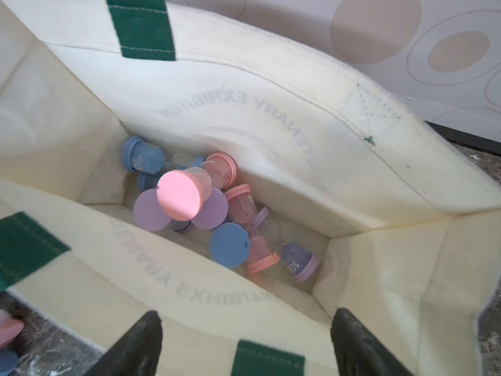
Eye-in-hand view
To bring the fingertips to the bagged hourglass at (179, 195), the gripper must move 2.3 inches left, 0.1 inches up and 4.3 inches forward.
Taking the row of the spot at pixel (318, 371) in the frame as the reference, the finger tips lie above it.
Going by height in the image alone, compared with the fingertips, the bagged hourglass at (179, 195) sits higher.
